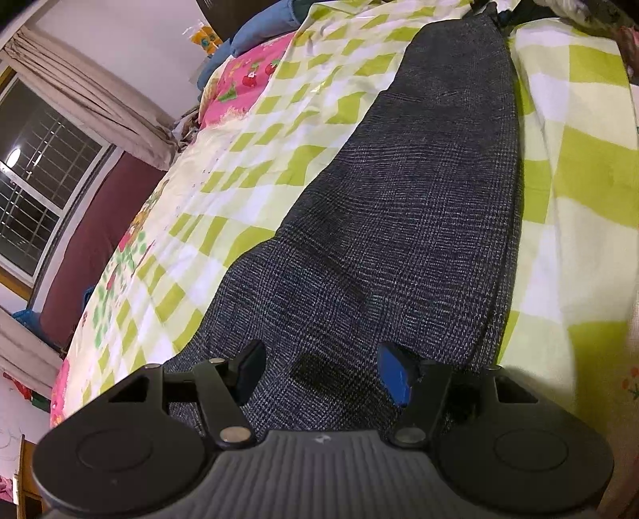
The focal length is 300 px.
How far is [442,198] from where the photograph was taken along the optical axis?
163 mm

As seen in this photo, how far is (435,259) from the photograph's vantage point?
15.0 centimetres

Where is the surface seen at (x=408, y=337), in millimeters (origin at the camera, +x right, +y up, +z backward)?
(41, -29, -139)

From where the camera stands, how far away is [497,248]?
13.1cm

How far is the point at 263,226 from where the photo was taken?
0.299 m

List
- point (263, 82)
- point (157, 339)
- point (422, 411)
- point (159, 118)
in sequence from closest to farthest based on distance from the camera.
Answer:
1. point (422, 411)
2. point (157, 339)
3. point (263, 82)
4. point (159, 118)

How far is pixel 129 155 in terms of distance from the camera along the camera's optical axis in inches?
65.20

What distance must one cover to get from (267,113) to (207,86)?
2.440ft

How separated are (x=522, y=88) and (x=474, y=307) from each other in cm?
18.5

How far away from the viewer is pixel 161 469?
0.044 m

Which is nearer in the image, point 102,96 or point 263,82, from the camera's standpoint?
point 263,82

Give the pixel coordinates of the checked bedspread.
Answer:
(578, 168)

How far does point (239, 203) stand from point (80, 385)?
2.142 ft

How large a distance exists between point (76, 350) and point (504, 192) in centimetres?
127.0

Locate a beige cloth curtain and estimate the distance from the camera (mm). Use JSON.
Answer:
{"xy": [96, 100], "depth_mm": 1336}

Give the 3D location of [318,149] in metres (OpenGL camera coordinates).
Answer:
(-0.005, 0.139, -0.306)

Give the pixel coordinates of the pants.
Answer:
(399, 224)

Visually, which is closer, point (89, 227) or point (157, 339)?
point (157, 339)

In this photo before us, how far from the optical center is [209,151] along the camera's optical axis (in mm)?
691

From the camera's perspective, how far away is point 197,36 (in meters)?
1.152
